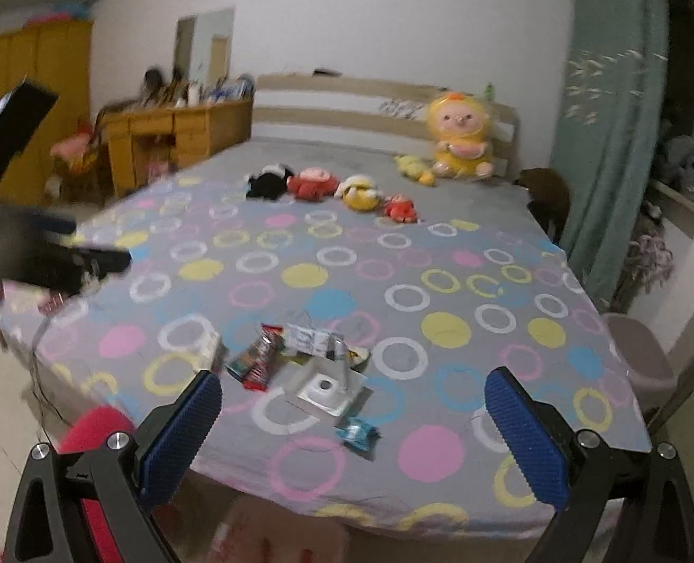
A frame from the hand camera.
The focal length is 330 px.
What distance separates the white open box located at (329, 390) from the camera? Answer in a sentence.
The camera is 48.3 centimeters from the white open box located at (329, 390).

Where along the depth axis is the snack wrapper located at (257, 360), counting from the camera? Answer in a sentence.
I'd say 50.6 centimeters.

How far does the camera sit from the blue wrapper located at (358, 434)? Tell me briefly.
Close to 41.9 centimeters.

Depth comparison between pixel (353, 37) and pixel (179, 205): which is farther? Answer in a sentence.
Pixel (353, 37) is the farther one.

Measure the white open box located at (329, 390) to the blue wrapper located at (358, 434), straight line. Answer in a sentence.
I get 9.0 centimeters.

